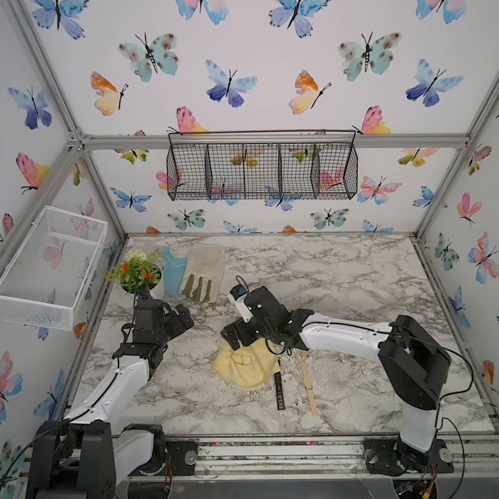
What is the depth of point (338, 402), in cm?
84.2
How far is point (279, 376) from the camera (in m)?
0.868
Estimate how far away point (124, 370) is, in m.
0.559
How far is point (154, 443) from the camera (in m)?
0.652
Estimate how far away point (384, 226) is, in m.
1.255
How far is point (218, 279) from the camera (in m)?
1.091
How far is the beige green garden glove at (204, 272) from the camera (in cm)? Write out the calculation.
True size ≈ 12.4 cm
Edge pixels: (187, 270), (222, 275)
Size in the image = √((222 - 187)² + (275 - 270)²) = 35 px
Focal length ≈ 310 px
Distance = focal length × true size / size in the image = 310 × 12.4 / 35 = 109.8 cm
